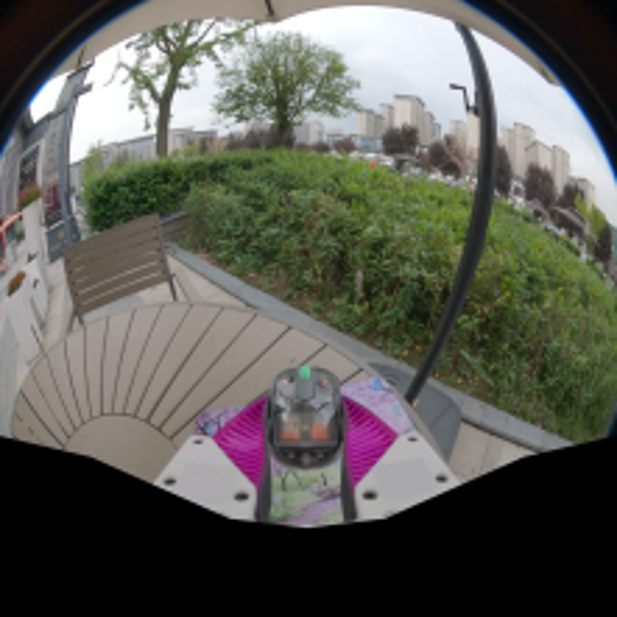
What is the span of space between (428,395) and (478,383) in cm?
45.6

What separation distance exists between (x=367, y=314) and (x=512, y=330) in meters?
0.965

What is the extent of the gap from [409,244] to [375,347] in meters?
0.672

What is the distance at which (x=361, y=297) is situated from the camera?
1.585m

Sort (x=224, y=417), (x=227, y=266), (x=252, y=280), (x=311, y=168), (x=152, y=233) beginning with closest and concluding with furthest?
1. (x=224, y=417)
2. (x=152, y=233)
3. (x=252, y=280)
4. (x=227, y=266)
5. (x=311, y=168)

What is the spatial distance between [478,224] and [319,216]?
1.407m

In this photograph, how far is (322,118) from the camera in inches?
181.14

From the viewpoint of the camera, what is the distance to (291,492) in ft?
0.667

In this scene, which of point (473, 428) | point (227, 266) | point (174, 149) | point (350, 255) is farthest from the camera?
point (174, 149)

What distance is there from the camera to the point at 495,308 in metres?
1.069

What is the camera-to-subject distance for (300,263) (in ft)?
5.970

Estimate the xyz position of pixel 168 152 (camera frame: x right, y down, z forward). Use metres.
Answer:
(-2.846, -3.181, 3.564)

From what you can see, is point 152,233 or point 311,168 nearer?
point 152,233

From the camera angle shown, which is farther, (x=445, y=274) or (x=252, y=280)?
(x=252, y=280)

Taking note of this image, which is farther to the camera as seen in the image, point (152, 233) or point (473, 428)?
point (473, 428)

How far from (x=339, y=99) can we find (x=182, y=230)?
190.35 inches

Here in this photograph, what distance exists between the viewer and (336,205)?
1.694 metres

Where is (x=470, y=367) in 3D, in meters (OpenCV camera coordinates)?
(0.944, 0.344, 1.165)

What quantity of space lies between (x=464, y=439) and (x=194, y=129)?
21.389 ft

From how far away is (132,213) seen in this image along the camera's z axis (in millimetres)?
2419

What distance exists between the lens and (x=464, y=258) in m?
0.512

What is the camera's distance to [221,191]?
87.23 inches

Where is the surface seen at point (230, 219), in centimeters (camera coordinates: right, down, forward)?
(-73.8, -84.4, 212.1)
